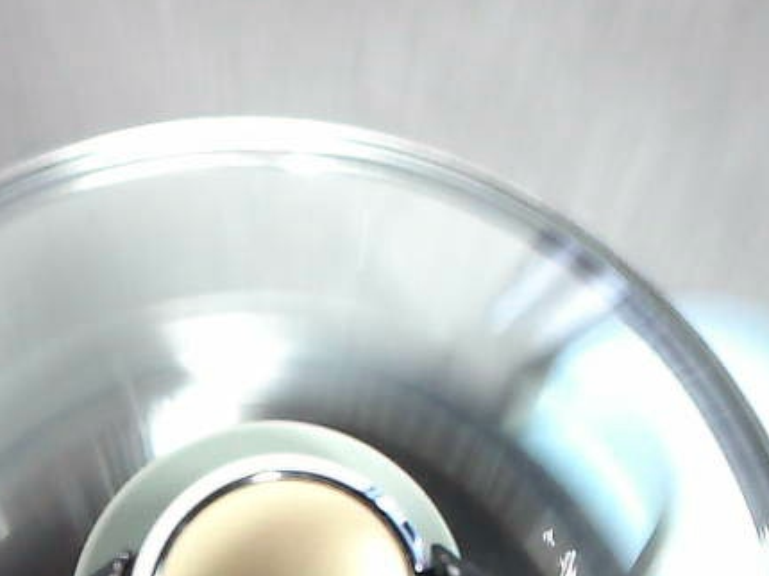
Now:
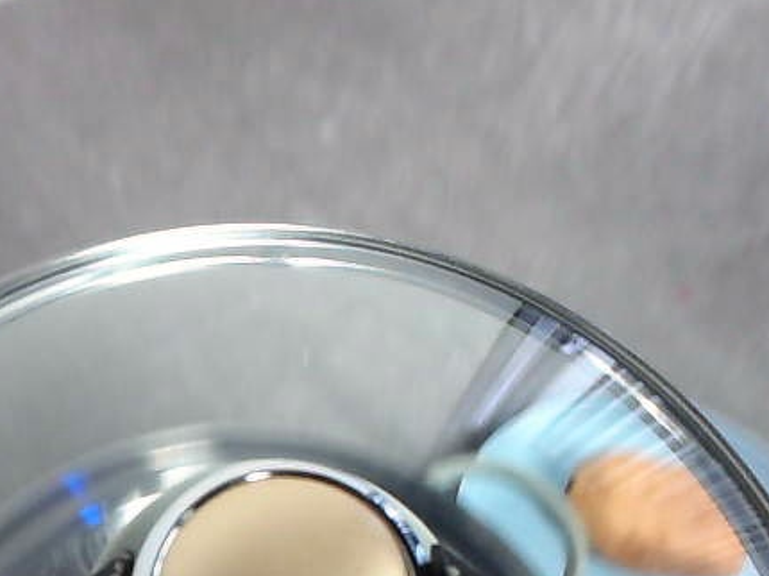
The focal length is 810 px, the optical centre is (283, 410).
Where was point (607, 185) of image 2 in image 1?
[729, 73]
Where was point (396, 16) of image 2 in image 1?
out of view
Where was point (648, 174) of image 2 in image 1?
out of view
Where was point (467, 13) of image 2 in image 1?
out of view
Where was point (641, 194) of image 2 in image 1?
[766, 88]
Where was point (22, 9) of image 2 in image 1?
out of view
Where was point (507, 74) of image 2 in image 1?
out of view
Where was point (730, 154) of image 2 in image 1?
out of view
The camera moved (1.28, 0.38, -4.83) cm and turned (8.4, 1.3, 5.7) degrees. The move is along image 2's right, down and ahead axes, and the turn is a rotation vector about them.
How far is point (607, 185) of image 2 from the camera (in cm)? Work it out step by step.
In image 1: (729, 73)
Lens distortion: small
Without the rotation = (729, 73) rotated by (-8.4, -1.3, -5.7) degrees = (656, 170)
Disparity in x = 656 − 607 = 49 px
Pixels from centre = 656 − 283 = 373 px
Depth = (focal length × move right − pixels from centre × move ahead) ÷ disparity = (810 × 1.28 − 373 × (-4.83)) ÷ 49 = (1036.8 − (-1801.59)) ÷ 49 = 2838.39 ÷ 49 = 57.9 cm
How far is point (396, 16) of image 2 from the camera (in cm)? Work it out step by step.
In image 1: out of view, so can't triangulate
Depth ≈ 65.9 cm
